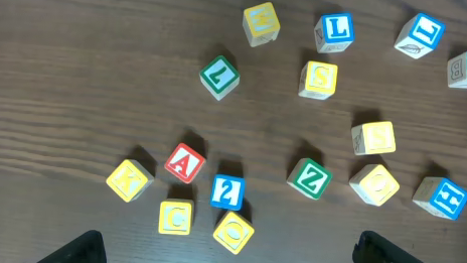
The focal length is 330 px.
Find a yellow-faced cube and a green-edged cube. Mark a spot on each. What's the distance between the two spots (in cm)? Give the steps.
Yellow-faced cube: pixel (235, 230), depth: about 30.9 cm
Green-edged cube: pixel (218, 75), depth: about 32.5 cm
Difference in the image plane: about 15.0 cm
Depth difference = 32.5 - 30.9 = 1.6 cm
Straight-line distance = sqrt(difference in the image plane^2 + depth difference^2) = sqrt(15.0^2 + 1.6^2) = 15.1 cm
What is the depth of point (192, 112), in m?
0.35
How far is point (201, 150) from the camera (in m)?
0.35
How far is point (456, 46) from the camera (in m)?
0.36
